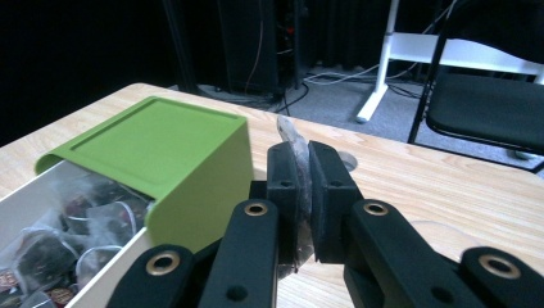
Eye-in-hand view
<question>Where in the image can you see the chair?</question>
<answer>(486,109)</answer>
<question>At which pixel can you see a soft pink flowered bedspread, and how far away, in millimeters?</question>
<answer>Not found</answer>
